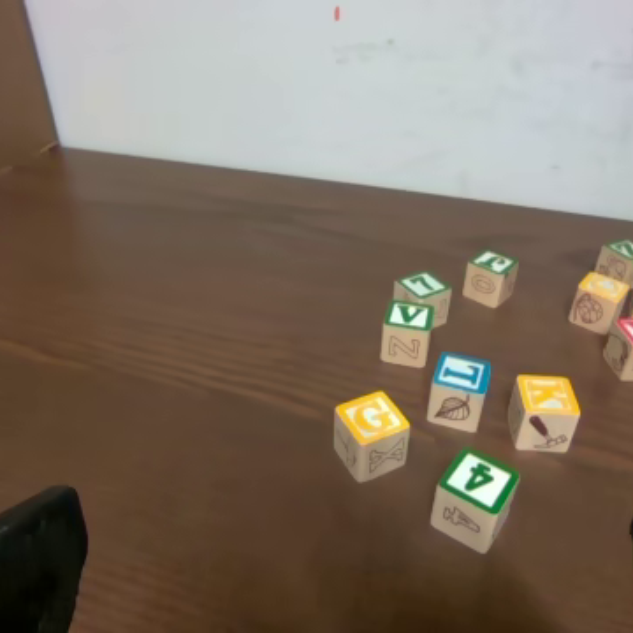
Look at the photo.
How much do the fingers need to go left or right to get in line with the block at 477,486?
Answer:
It comes to 5.7 cm right.
How far must the end effector move forward until its tips are level with the block at 477,486?
Answer:
That'd be 13.1 cm.
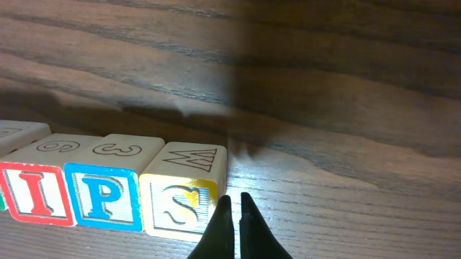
How much do the fingers need to go left or right to get in line with the block at 101,172?
Answer:
It comes to 4.8 cm left.
